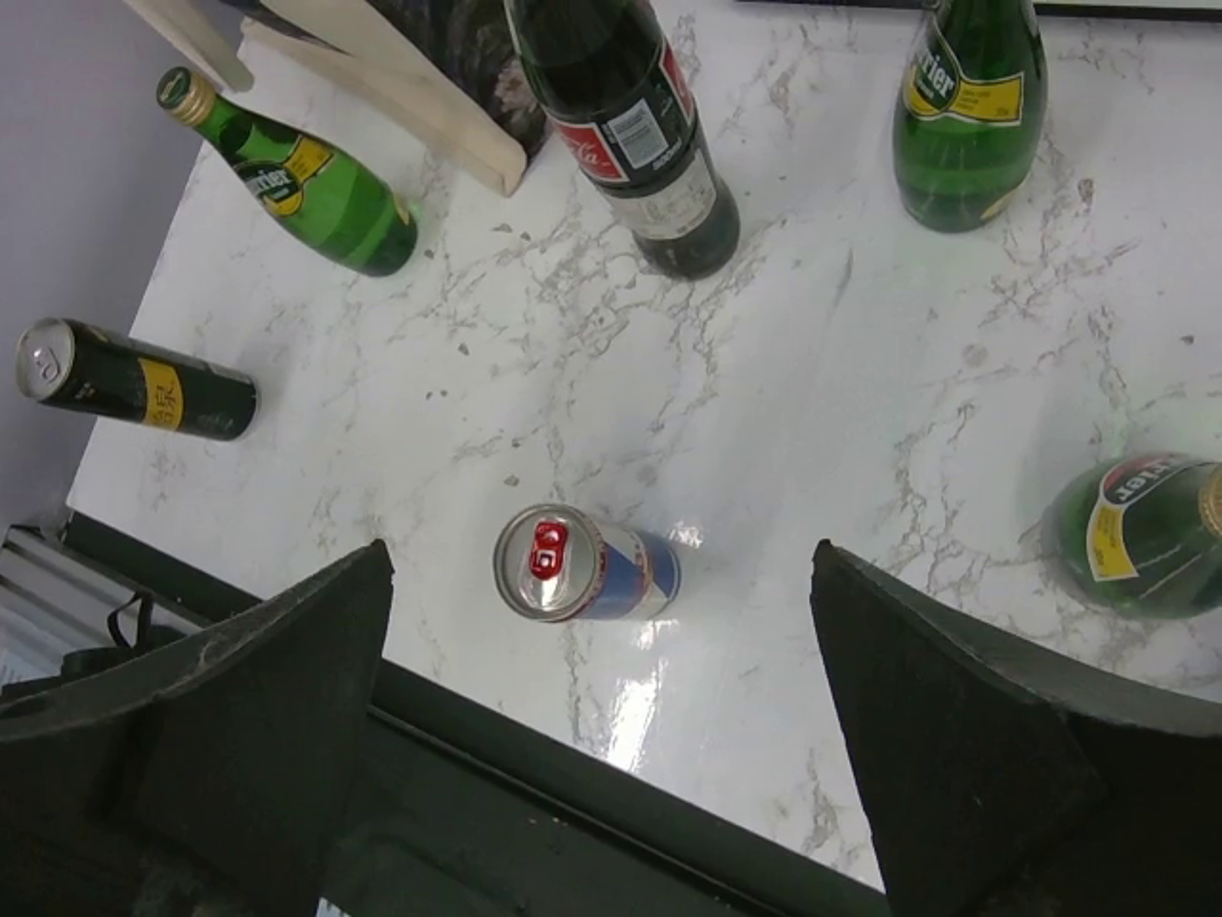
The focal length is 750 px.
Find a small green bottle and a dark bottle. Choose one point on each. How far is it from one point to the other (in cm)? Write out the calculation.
Small green bottle: at (312, 186), depth: about 46.3 cm
Dark bottle: at (600, 65), depth: about 29.6 cm
Difference in the image plane: about 18.2 cm
Depth difference = 46.3 - 29.6 = 16.7 cm
Total distance = sqrt(difference in the image plane^2 + depth difference^2) = sqrt(18.2^2 + 16.7^2) = 24.7 cm
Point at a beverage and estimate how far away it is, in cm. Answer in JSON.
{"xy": [974, 94], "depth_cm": 31.3}
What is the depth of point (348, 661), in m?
0.13
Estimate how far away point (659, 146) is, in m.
0.34
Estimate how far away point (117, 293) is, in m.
0.69
